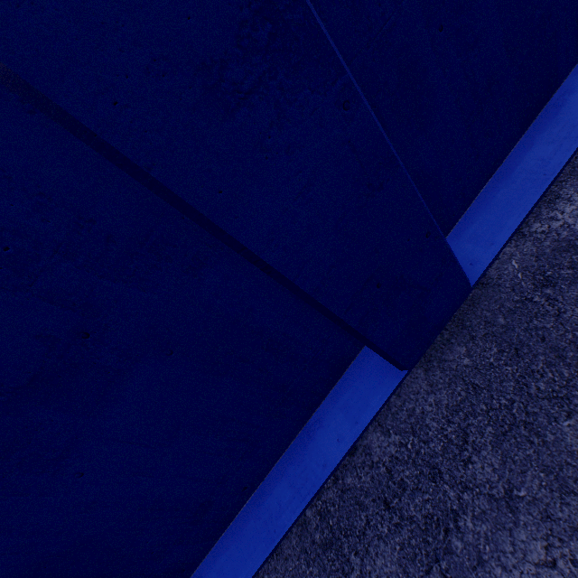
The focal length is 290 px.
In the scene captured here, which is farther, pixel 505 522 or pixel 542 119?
pixel 542 119

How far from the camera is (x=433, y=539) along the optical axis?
6.32 feet

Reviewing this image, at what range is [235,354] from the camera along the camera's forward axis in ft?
7.22

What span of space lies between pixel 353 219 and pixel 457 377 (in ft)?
5.29

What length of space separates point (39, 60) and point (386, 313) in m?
2.07

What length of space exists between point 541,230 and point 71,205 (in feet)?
10.9

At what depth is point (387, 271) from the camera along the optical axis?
6.31 feet

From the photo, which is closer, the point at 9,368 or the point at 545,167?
the point at 9,368

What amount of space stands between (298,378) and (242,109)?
7.06ft

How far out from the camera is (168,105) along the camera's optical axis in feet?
3.41

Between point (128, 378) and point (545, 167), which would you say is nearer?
point (128, 378)

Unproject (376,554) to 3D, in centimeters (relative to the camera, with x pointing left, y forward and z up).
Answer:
(-63, 209, -193)

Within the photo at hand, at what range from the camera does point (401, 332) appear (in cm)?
226

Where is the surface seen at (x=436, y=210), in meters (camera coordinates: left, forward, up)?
(-1.37, 2.68, 0.73)

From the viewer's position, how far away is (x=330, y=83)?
1.28 metres

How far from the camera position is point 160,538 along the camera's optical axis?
8.39 feet

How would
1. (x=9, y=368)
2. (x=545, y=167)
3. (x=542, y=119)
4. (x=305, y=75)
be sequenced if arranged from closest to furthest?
1. (x=305, y=75)
2. (x=9, y=368)
3. (x=545, y=167)
4. (x=542, y=119)

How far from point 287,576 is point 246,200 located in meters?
3.02

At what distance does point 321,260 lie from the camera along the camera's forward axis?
5.34 feet

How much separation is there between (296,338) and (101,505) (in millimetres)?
1895

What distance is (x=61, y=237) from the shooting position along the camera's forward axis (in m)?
1.44

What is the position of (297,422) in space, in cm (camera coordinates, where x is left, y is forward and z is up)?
(-9, 287, -132)

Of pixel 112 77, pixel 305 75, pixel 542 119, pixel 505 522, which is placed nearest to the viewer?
pixel 112 77
